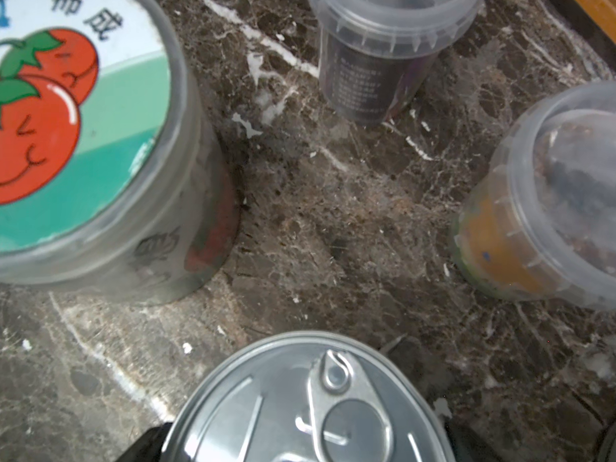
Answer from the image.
What's the distance from the claw tips to the silver pull-tab tin can at column 306, row 437 (mm)? Reply in plain English.

Close to 21 mm.

